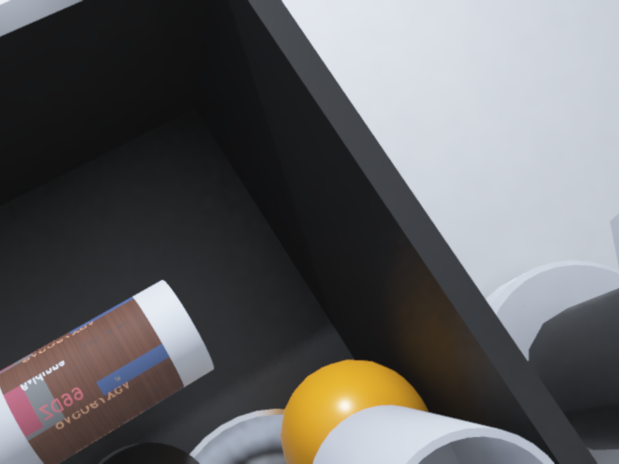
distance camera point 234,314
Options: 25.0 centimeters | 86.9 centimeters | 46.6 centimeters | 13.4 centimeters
46.6 centimeters
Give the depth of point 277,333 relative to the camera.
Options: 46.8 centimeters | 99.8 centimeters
46.8 centimeters
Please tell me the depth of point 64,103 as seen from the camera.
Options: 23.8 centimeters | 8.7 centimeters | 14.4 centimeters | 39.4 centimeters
39.4 centimeters
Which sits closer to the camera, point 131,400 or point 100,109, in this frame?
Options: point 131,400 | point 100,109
point 131,400
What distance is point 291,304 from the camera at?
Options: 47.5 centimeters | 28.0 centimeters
47.5 centimeters
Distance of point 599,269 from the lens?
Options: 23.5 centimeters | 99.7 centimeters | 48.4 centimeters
48.4 centimeters
